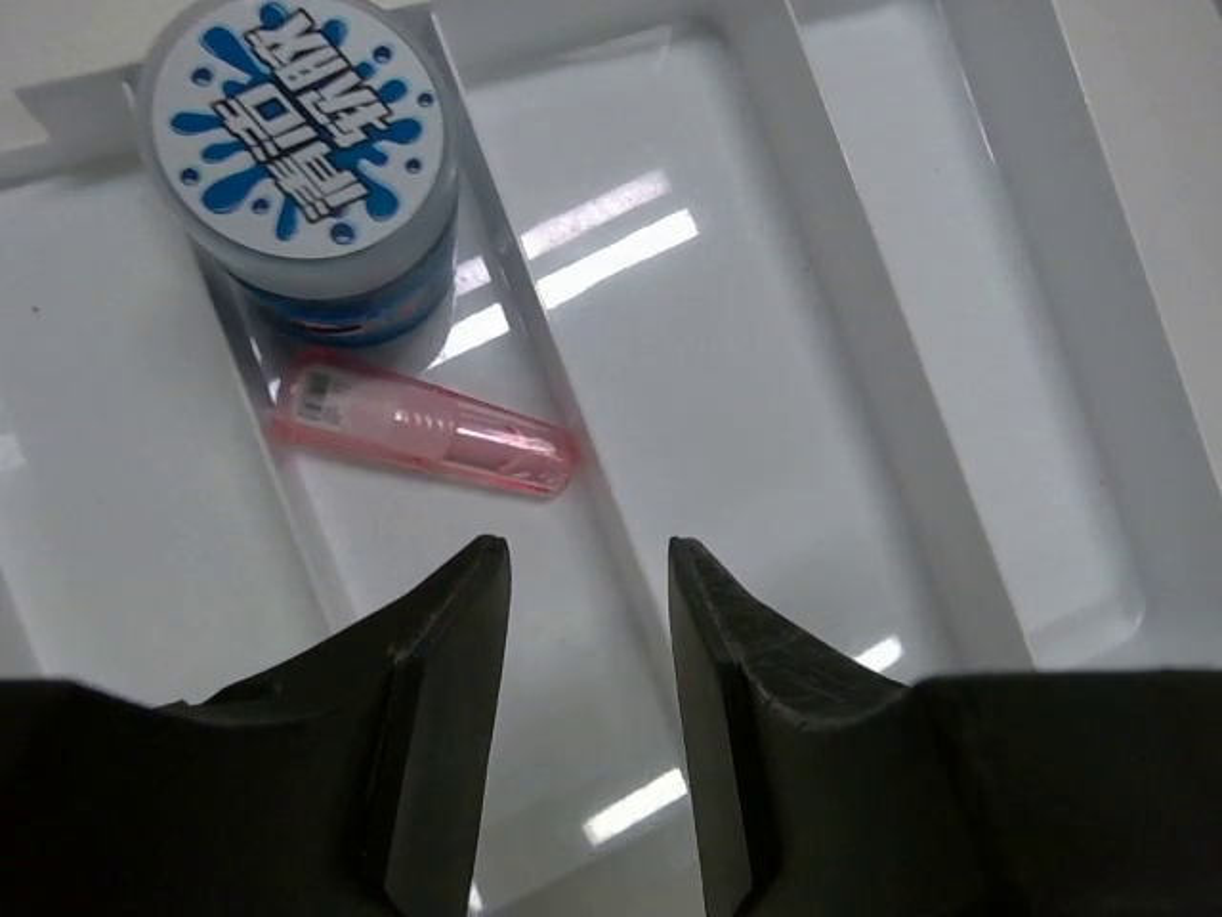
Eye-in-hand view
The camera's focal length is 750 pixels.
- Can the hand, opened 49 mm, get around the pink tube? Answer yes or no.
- yes
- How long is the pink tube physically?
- approximately 84 mm
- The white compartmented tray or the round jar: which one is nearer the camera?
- the round jar
